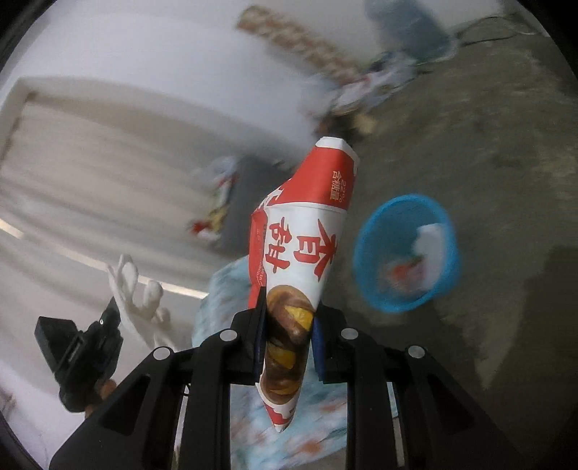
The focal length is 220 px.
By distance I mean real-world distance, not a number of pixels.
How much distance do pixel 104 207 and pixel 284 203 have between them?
1.49 m

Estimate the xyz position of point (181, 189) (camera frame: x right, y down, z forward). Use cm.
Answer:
(-68.2, -32.0, 130.6)

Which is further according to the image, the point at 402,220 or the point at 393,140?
the point at 393,140

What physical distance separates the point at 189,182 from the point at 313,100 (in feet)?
3.03

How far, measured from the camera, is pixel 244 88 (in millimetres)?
1036

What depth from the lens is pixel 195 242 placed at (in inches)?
51.48

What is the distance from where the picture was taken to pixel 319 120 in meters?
1.17

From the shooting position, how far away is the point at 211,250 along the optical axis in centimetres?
132.9

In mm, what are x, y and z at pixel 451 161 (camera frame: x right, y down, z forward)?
(516, -243, 526)

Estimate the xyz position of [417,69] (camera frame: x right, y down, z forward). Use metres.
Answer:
(0.576, -0.745, 0.641)

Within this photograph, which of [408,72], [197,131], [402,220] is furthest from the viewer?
[197,131]

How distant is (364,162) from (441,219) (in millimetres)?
643

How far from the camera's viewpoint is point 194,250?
4.203ft

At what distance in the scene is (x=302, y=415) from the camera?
0.739 feet

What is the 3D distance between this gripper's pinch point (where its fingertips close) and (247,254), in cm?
107.5

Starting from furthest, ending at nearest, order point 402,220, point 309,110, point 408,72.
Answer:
1. point 309,110
2. point 408,72
3. point 402,220

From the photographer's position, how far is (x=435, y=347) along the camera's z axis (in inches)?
17.36

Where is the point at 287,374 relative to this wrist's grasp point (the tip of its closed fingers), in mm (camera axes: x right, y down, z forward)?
(-1, 34, -29)

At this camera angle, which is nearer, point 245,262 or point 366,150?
point 245,262

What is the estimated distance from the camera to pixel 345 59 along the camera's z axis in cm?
88.0

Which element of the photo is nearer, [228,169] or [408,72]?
[408,72]

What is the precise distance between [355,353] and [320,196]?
2.53 inches

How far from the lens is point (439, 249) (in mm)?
416

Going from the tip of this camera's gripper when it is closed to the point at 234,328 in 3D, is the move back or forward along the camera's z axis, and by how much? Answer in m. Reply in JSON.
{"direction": "back", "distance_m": 0.041}

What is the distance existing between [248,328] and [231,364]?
20 millimetres

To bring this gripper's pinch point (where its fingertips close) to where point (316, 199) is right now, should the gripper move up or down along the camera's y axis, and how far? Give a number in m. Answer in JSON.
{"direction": "up", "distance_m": 0.053}

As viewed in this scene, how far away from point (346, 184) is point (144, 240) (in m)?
1.37
